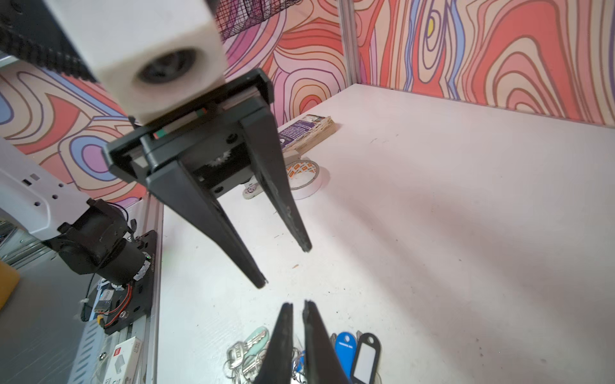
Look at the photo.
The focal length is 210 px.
If a scanner read this picture from top to bottom, which of the tape roll or the blue tag located at [344, 341] would get scanned last? Format: JSON
Answer: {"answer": "the blue tag"}
If pixel rows were numbered from the bottom of the photo upward, which of the blue tag located at [344, 341] or the tape roll would sit on a lower-numbered row? Format: JSON
Answer: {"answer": "the blue tag"}
Suppose a laser rangefinder on the camera measures both. Which reflection returns later, the blue tag located at [344, 341] or the tape roll? Format: JSON
Answer: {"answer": "the tape roll"}
If the gripper traveled in a straight line from the camera to each object, which trip would be longer, the tape roll or the blue tag located at [344, 341]? Format: JSON
Answer: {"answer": "the tape roll"}
